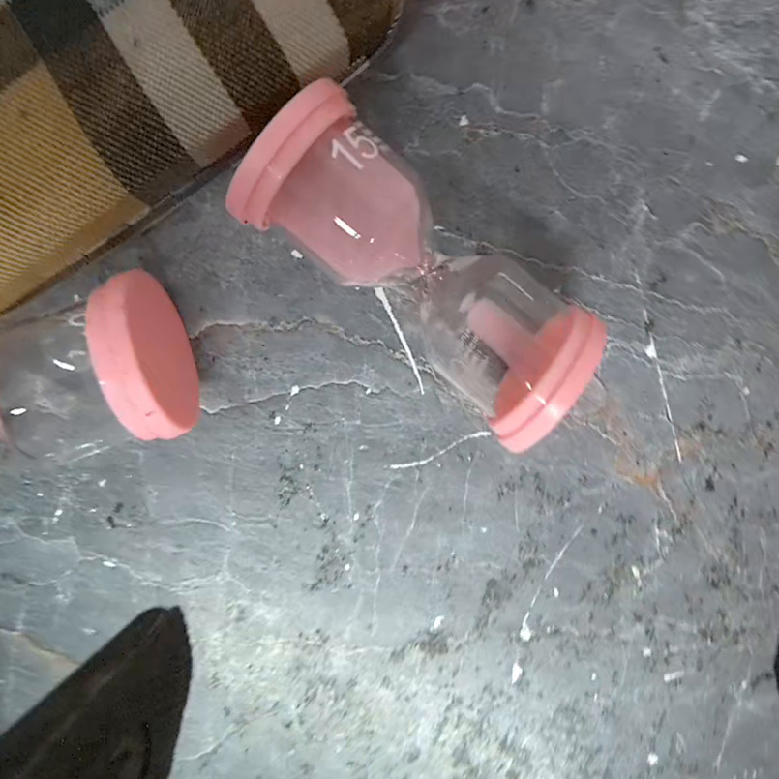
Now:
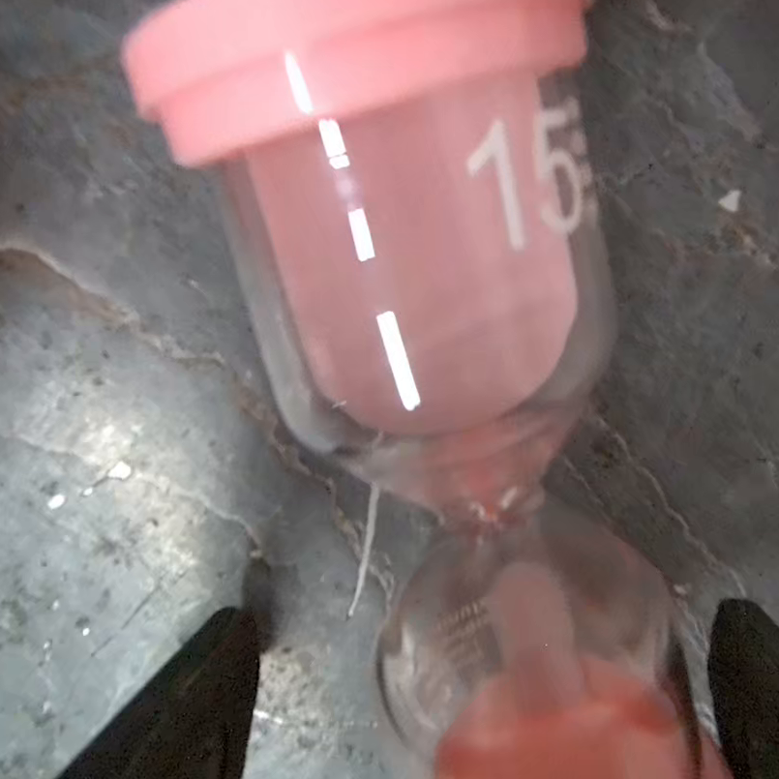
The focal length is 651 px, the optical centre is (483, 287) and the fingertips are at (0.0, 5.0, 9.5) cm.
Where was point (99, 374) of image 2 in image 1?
[264, 355]
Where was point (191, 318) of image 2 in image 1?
[286, 309]
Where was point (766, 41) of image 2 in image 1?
[435, 55]
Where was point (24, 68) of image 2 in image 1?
[177, 256]
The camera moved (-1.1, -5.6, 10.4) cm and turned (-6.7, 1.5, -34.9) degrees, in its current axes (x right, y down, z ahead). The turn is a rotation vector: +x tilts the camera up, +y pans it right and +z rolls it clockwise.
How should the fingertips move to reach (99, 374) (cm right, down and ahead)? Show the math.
In image 1: (264, 355)
Lens distortion: small
With the camera's turn undone = (264, 355) rotated by (6.7, -1.5, 34.9) degrees = (267, 139)
Shift in y = 139 - 374 = -235 px
Pixels from centre = 139 - 287 = -148 px
Depth = (focal length × move down - pixels from centre × move ahead) / shift = (651 × (-5.6) - (-148) × 10.4) / (-235) = (-3645.6 - (-1539.2)) / (-235) = -2106.4 / (-235) = 9.0 cm
Right of the camera = (x - centre x) × depth / focal length = (99 - 483) × 9.0 / 651 = -5.3 cm
Down from the camera = (y - centre y) × depth / focal length = (374 - 287) × 9.0 / 651 = 1.2 cm
From the fingertips = (right, down, depth) - fingertips = (-5.3, 1.2, 9.0) - (0.0, 5.0, 9.5) = (-5.3, -3.8, -0.5) cm
Would closing now pinch that exact spot? no
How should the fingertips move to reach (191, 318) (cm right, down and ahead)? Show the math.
In image 1: (286, 309)
Lens distortion: small
With the camera's turn undone = (286, 309) rotated by (6.7, -1.5, 34.9) degrees = (312, 113)
Shift in y = 113 - 318 = -205 px
Pixels from centre = 113 - 287 = -174 px
Depth = (focal length × move down - pixels from centre × move ahead) / shift = (651 × (-5.6) - (-174) × 10.4) / (-205) = (-3645.6 - (-1809.6)) / (-205) = -1836 / (-205) = 9.0 cm
Right of the camera = (x - centre x) × depth / focal length = (191 - 483) × 9.0 / 651 = -4.0 cm
Down from the camera = (y - centre y) × depth / focal length = (318 - 287) × 9.0 / 651 = 0.4 cm
From the fingertips = (right, down, depth) - fingertips = (-4.0, 0.4, 9.0) - (0.0, 5.0, 9.5) = (-4.0, -4.6, -0.5) cm
Would closing now pinch that exact spot? no
